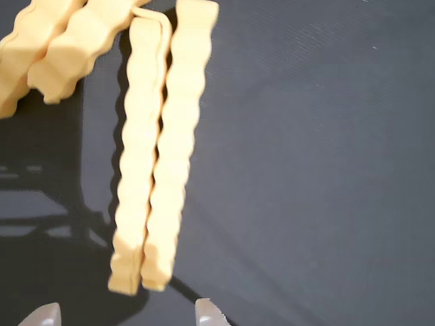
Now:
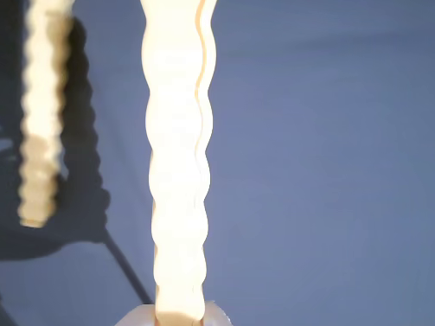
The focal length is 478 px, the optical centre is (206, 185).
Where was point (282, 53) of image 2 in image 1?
out of view
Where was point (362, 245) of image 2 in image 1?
out of view
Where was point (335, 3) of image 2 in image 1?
out of view
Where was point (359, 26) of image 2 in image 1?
out of view
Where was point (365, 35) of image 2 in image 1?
out of view
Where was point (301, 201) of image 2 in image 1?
out of view
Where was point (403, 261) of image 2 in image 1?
out of view
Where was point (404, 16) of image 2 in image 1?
out of view
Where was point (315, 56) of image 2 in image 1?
out of view
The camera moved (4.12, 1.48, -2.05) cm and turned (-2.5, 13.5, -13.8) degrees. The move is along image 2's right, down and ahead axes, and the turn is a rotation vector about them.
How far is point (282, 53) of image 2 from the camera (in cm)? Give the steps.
In image 1: out of view, so can't triangulate
Depth by eye ≈ 18.3 cm
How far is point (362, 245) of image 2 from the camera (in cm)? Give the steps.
In image 1: out of view, so can't triangulate
Depth by eye ≈ 20.9 cm
